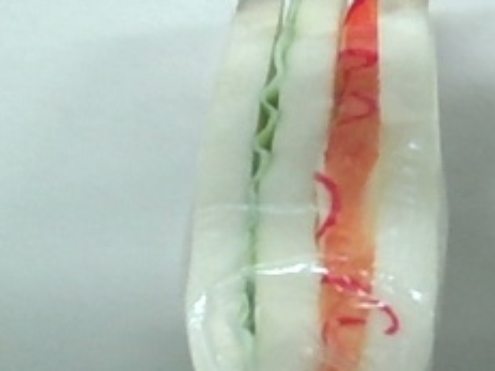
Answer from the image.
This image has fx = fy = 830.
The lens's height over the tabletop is 26.9cm.
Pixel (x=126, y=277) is 0.0cm above the tabletop.
